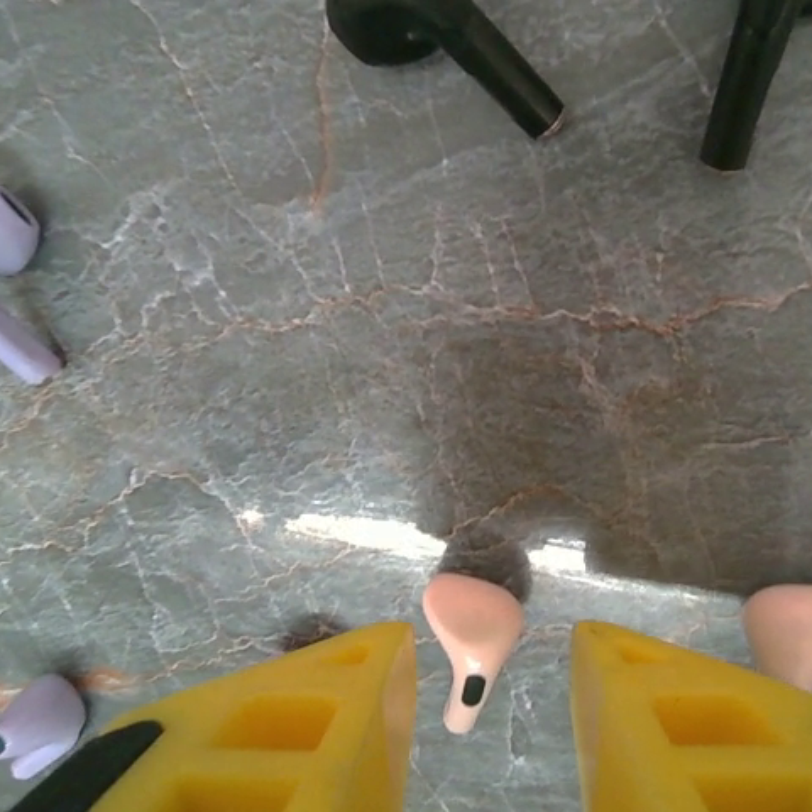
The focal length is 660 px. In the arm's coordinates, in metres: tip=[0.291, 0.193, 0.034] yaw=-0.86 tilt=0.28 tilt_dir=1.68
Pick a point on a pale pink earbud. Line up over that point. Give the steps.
Pale pink earbud: at (471, 631)
Going straight down, the gripper lands at: (513, 592)
Gap right in the picture ~ -0.005 m
Gap up in the picture ~ -0.005 m
Picture right, in the arm's axes = (cos(yaw), sin(yaw)) = (cos(-0.86), sin(-0.86)) = (0.652, -0.758)
Picture up, in the arm's axes = (-sin(yaw), cos(yaw)) = (0.758, 0.652)
Move = gap right * picture right + gap up * picture up = -0.005 * (0.652, -0.758) + (-0.005) * (0.758, 0.652) = (-0.007, 0.001) m
Target = tip + move = (0.291, 0.193) + (-0.007, 0.001) = (0.284, 0.194) m
Distance to move = sqrt((-0.007)**2 + 0.001**2) = 0.007 m
Already lined up (within 0.02 m)? 0.007 < 0.02, so yes
